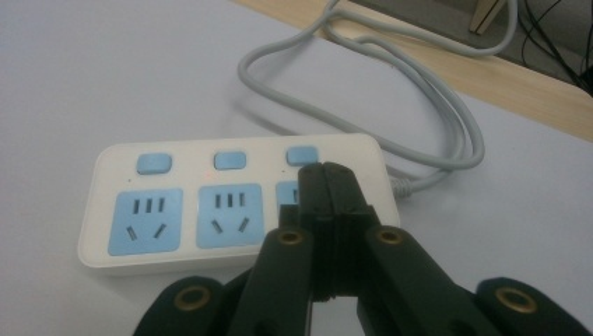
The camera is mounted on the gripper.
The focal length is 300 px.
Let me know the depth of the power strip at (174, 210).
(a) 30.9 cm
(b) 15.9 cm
b
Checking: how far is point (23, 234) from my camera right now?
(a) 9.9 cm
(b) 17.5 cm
b
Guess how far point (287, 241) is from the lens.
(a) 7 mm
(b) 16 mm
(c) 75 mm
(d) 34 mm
c
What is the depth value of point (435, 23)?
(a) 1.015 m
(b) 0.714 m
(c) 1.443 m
c
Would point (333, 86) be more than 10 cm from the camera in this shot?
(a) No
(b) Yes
b
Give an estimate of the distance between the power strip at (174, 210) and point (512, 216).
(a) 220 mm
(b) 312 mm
a
